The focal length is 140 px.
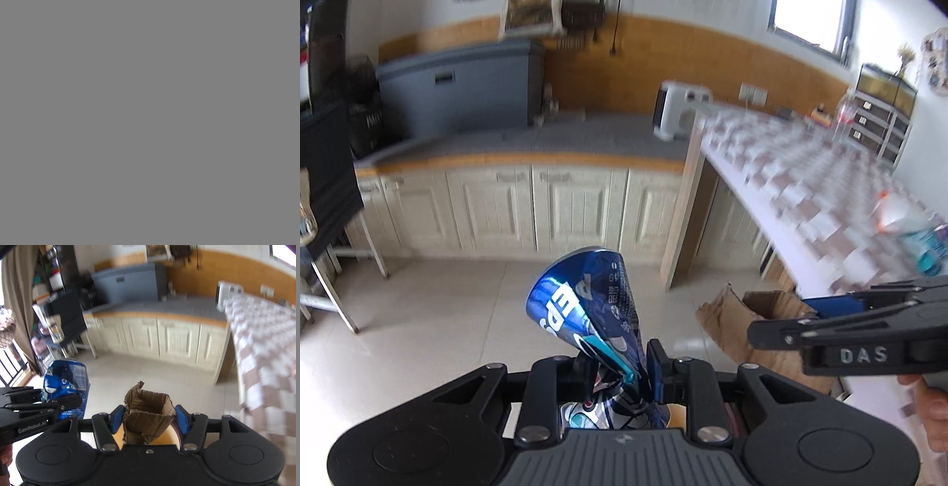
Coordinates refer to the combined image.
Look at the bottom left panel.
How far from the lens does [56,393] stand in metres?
0.163

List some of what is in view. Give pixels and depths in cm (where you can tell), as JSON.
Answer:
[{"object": "can", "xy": [68, 380], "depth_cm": 17.6}, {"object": "torn brown cardboard box", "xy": [148, 410]}, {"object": "dark rack", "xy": [65, 315], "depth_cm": 94.4}]

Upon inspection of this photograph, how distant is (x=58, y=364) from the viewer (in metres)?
0.172

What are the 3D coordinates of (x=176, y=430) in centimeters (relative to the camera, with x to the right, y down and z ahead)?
(7.1, 15.9, 36.0)

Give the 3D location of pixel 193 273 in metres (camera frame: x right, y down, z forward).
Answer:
(0.426, -1.016, 1.076)

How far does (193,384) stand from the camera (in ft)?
3.637

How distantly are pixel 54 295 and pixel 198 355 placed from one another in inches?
68.93

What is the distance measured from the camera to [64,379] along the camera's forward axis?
173mm

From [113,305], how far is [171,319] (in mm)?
649

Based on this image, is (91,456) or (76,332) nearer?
(91,456)

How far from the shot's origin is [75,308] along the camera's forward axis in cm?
103.0

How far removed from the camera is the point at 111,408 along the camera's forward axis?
1.022 meters

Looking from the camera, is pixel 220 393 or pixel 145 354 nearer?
pixel 220 393

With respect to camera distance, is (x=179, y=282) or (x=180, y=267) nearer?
(x=180, y=267)

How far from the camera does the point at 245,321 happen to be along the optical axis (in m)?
0.308

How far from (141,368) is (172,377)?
312 millimetres

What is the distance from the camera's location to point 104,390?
1161mm

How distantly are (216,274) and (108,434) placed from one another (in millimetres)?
1523
